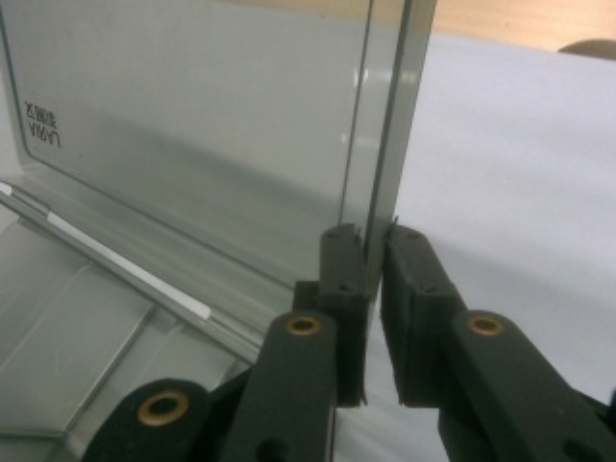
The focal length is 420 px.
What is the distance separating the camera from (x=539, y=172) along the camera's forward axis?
0.539 feet

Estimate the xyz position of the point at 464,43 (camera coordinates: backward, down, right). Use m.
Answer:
(-0.208, -0.096, 0.080)

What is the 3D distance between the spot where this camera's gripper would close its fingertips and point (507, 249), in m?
0.074

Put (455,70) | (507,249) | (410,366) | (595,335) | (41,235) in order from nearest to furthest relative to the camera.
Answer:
(410,366)
(595,335)
(507,249)
(41,235)
(455,70)

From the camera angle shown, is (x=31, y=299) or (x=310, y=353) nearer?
(x=310, y=353)

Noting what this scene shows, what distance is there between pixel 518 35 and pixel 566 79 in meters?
0.062

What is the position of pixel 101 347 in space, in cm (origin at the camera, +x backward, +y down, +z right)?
(-17.2, 4.7, -8.3)

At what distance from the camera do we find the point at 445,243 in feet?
0.534

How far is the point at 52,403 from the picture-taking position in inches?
6.58

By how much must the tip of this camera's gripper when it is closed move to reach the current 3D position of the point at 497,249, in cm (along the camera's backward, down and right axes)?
(-4.4, 0.0, 5.7)

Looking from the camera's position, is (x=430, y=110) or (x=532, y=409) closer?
(x=532, y=409)

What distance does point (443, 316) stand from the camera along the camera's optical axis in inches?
2.92

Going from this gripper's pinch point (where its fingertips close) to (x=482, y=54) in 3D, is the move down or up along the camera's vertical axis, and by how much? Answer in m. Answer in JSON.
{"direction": "up", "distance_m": 0.094}

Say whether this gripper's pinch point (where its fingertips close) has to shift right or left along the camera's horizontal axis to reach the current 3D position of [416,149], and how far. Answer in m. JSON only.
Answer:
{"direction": "right", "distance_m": 0.034}

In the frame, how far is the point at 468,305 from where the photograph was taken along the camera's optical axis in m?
0.149

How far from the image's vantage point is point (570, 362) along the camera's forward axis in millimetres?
131

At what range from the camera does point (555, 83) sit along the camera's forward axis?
18.2 cm

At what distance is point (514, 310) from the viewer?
0.144m

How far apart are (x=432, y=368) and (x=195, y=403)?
43 millimetres

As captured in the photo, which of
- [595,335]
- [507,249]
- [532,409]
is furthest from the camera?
[507,249]

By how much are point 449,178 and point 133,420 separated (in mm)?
154

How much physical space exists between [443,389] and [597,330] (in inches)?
3.61

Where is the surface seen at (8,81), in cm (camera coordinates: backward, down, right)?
(-18.5, -6.4, -12.8)

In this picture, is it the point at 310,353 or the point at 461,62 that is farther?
the point at 461,62

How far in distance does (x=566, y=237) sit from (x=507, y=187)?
0.030 meters

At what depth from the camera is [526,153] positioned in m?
0.170

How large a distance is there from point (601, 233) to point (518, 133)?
55mm
